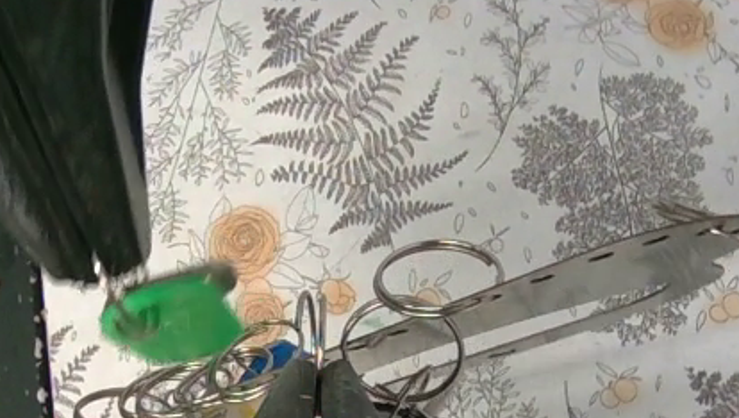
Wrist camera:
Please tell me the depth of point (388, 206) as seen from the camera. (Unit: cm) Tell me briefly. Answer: From the lens, point (388, 206) is about 38.5cm away.
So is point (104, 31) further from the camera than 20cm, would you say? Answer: No.
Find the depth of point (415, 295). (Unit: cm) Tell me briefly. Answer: Looking through the camera, point (415, 295) is about 36.6cm away.
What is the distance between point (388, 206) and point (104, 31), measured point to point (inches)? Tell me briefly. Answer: A straight line from point (388, 206) to point (104, 31) would be 11.8in long.
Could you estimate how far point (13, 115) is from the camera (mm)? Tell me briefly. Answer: The estimated depth of point (13, 115) from the camera is 91mm.
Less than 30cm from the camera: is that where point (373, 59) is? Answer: No.
